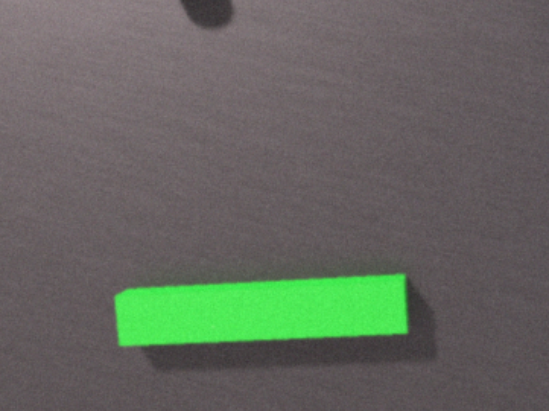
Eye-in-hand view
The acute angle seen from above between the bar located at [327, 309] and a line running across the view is 5°.
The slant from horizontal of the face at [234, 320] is 0°.
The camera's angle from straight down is 12°.
